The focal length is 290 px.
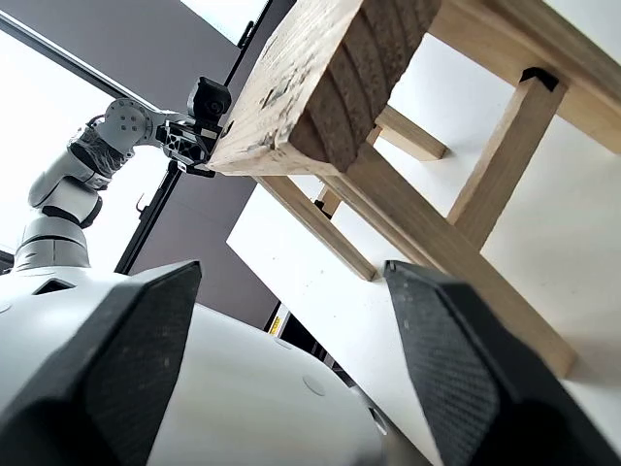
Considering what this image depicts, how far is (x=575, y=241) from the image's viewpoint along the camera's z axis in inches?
8.30

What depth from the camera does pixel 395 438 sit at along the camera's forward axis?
0.850ft

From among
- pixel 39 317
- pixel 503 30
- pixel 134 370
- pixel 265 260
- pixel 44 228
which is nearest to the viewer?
pixel 134 370

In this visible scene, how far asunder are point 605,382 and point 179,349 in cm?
23.4

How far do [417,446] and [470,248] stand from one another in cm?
19.3

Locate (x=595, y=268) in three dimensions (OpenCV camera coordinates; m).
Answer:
(0.195, 0.012, 0.195)

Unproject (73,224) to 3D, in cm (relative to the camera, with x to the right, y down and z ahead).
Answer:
(-31.1, -3.4, 39.9)

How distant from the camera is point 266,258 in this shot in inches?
25.48

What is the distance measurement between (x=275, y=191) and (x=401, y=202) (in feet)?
0.578

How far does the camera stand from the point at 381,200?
126 mm

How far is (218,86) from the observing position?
1.204ft

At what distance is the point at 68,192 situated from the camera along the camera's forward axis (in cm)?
39.6

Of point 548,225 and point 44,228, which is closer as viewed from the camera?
point 548,225

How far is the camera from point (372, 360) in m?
0.317

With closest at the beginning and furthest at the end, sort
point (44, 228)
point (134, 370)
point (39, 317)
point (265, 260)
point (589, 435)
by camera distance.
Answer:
point (589, 435)
point (134, 370)
point (39, 317)
point (44, 228)
point (265, 260)

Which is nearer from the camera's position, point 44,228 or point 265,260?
point 44,228

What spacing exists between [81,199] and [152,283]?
17.18 inches

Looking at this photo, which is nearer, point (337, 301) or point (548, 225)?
point (548, 225)

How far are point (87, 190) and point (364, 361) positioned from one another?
429mm

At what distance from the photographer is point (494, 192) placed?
162 millimetres

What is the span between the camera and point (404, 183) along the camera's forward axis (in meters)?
0.130

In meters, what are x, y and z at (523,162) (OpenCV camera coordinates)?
(0.121, -0.048, 0.161)
